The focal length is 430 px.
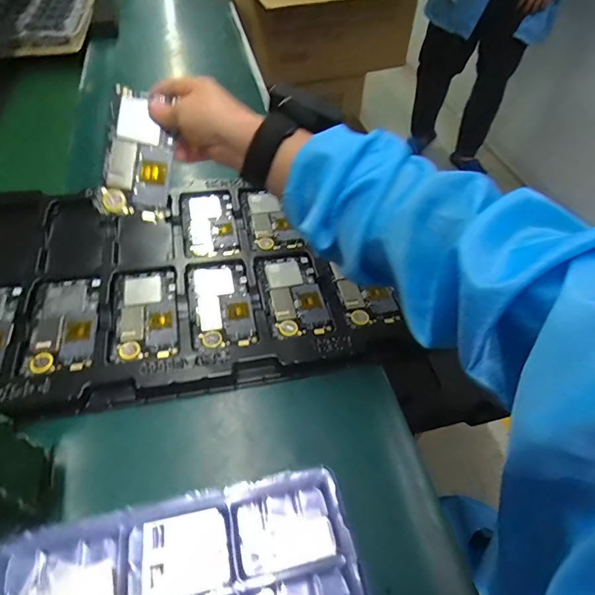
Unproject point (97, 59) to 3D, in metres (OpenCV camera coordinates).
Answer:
(-0.415, -0.492, 0.885)

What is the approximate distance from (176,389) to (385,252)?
24.4 cm

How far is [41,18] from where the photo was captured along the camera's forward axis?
0.886m

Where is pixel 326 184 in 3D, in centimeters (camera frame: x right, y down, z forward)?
(2.2, -8.7, 32.8)

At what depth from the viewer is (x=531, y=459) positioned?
222 mm

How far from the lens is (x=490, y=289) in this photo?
238 mm

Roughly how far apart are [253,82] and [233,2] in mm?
481

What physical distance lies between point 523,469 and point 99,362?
1.234 feet

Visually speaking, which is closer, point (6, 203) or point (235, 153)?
point (235, 153)

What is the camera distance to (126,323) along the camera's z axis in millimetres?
462

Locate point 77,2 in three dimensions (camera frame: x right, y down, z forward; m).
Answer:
(-0.501, -0.672, 0.972)

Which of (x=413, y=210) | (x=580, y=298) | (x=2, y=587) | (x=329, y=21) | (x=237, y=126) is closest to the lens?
(x=580, y=298)

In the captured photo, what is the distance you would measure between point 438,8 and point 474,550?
1449 mm

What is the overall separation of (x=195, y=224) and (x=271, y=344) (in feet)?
0.739

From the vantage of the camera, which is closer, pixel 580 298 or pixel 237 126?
pixel 580 298

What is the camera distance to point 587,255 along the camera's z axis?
0.724ft

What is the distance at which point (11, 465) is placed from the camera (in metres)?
0.297

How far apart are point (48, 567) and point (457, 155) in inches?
96.22

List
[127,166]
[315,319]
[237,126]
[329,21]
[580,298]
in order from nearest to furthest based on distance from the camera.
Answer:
1. [580,298]
2. [237,126]
3. [127,166]
4. [315,319]
5. [329,21]

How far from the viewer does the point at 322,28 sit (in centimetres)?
117.4

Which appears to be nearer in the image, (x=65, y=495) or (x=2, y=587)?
(x=2, y=587)

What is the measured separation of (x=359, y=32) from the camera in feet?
3.803

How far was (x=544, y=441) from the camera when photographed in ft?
0.687
